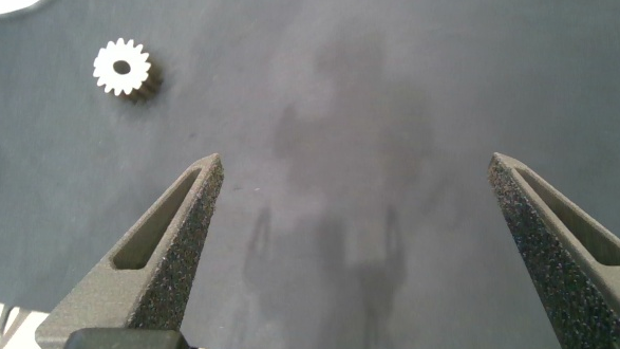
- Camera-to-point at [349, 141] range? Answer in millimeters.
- 292 mm
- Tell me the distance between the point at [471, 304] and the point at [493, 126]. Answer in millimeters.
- 154 mm
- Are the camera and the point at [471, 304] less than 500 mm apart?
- yes
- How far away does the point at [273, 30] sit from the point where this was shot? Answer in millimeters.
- 300 mm
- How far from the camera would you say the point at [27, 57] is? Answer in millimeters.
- 297 mm
